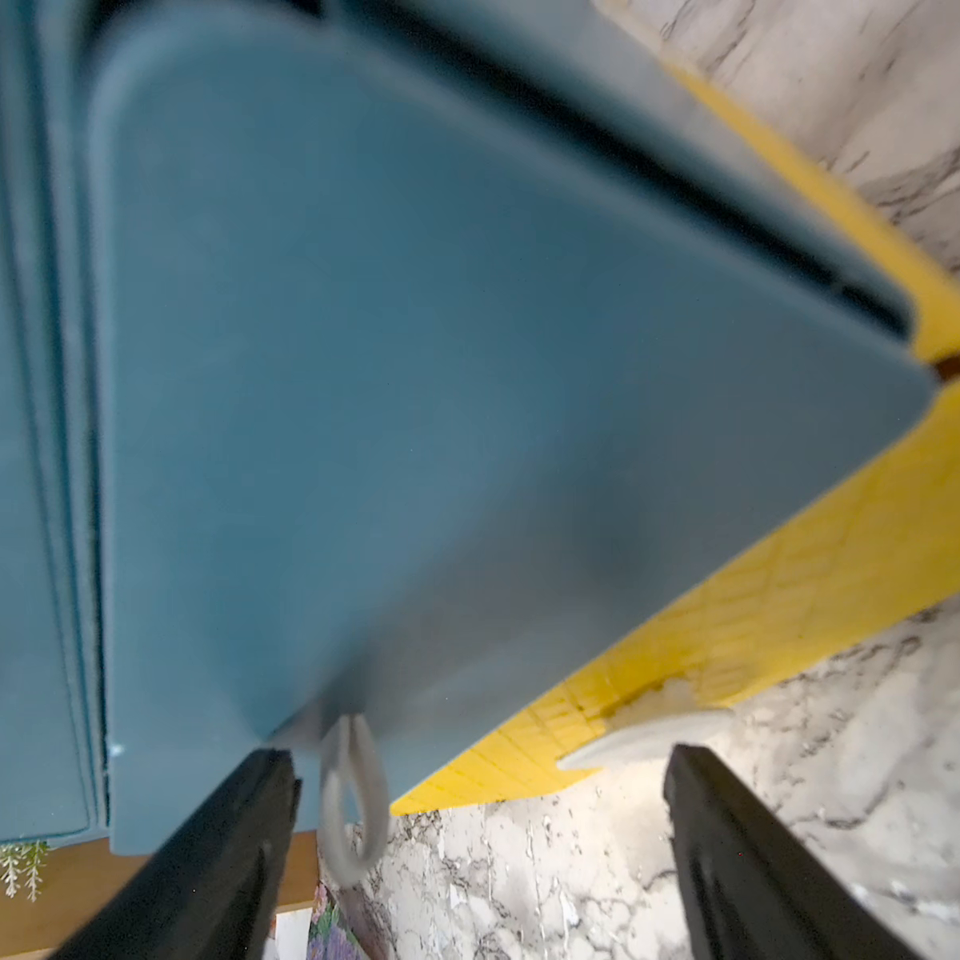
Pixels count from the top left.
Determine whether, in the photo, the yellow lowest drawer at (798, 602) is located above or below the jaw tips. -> Above.
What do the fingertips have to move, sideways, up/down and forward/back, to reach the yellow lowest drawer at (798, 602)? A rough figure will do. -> 6 cm right, then 3 cm up, then 1 cm forward.
